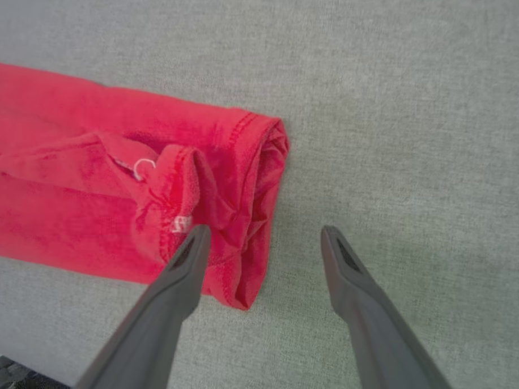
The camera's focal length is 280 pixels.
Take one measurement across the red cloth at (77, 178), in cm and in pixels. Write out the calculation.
Real span ≈ 12.6 cm
Endpoints: (59, 267), (97, 84)
Span in the image = √((97 − 59)² + (267 − 84)²) = 187 px
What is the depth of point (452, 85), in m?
0.154
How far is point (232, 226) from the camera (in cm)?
13.8
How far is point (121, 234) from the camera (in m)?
0.171
